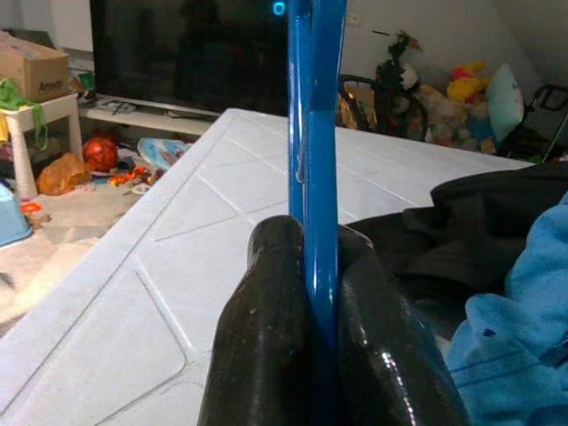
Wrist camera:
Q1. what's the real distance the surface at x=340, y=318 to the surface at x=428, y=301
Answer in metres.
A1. Best guess: 0.21 meters.

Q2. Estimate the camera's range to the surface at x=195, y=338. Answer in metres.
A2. Maybe 0.20 meters.

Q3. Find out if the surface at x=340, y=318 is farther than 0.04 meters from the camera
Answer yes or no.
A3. Yes

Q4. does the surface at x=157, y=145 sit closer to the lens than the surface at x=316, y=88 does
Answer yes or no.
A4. No

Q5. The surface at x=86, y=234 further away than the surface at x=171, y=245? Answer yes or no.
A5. Yes

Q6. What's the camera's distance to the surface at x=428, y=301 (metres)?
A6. 0.25 meters.

